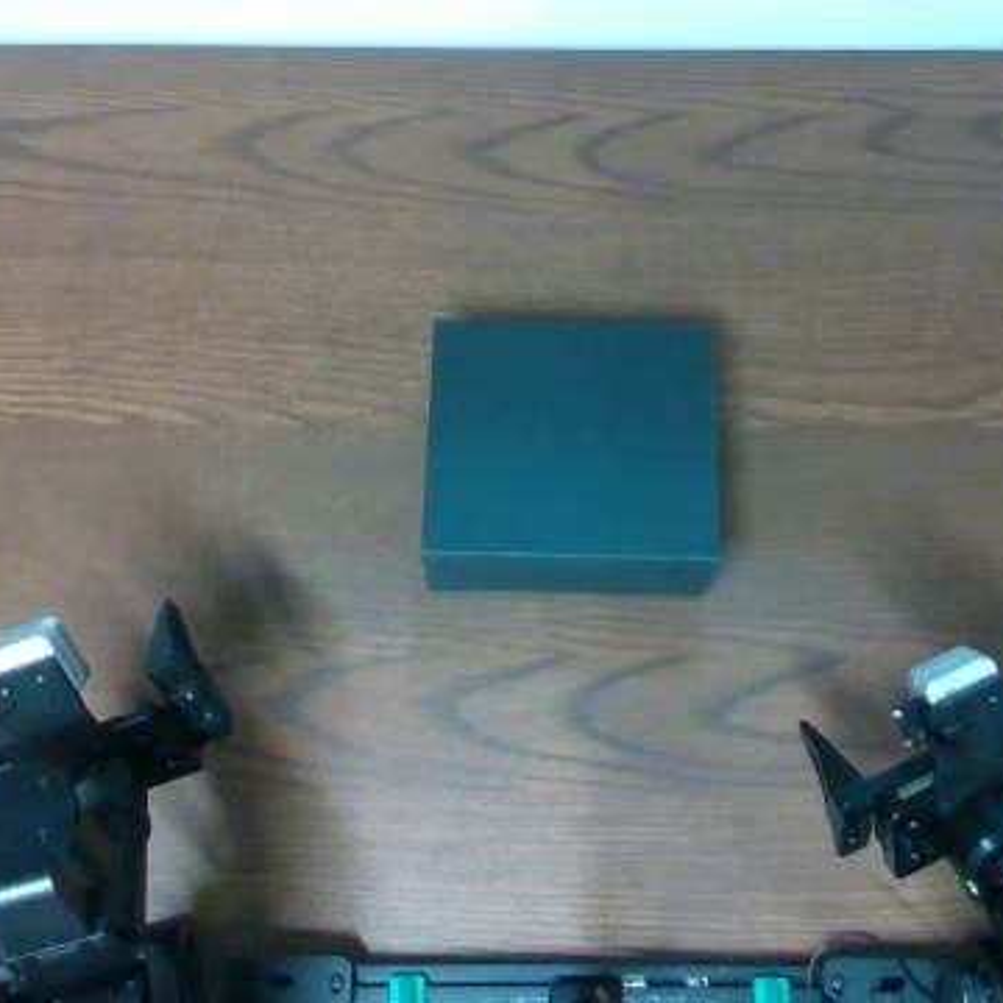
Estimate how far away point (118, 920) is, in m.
0.629
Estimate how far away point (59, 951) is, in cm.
59.7
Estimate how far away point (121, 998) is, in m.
0.595
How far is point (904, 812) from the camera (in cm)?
69.7
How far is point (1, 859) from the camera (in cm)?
56.8
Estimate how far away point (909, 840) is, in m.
0.717
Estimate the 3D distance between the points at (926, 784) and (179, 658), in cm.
41.9
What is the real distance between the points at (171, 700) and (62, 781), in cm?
12.2
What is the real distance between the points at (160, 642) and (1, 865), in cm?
18.0
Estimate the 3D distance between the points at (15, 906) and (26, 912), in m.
0.007
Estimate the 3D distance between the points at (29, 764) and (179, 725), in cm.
13.7
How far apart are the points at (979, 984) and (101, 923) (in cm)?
46.1
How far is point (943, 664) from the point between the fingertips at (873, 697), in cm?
4.8
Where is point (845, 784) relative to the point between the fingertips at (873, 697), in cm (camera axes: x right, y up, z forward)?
-3.6, -3.6, -8.3
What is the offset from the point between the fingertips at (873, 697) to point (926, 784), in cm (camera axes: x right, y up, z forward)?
0.6, -3.3, -9.4
